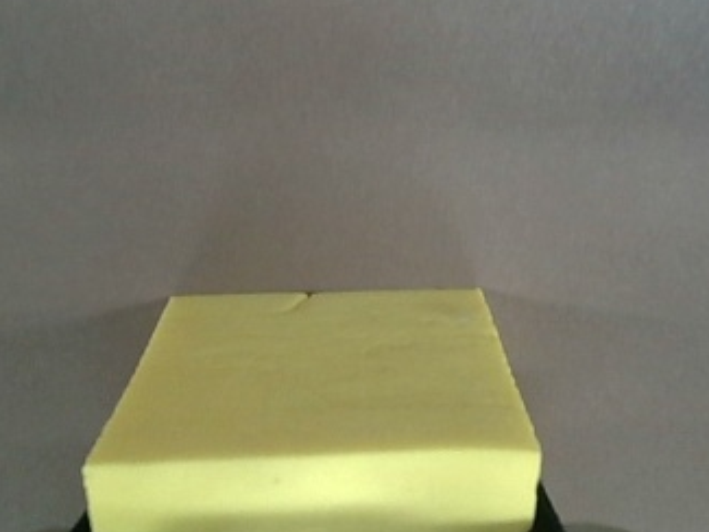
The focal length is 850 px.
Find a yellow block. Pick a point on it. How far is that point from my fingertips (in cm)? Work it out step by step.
Where the fingertips would meet: pixel (329, 474), depth ≈ 16.4 cm
Yellow block: pixel (315, 467), depth ≈ 11.1 cm
Forward = object depth - fingertip depth = 11.1 - 16.4 = -5.3 cm
Right of the fingertips ≈ 0.2 cm
Down from the fingertips ≈ -2.0 cm
Distance = sqrt(forward^2 + right^2 + down^2) = sqrt((-5.3)^2 + 0.2^2 + (-2.0)^2) = 5.7 cm
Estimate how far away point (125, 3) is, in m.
0.154
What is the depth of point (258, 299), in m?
0.165
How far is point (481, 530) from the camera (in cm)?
11.5
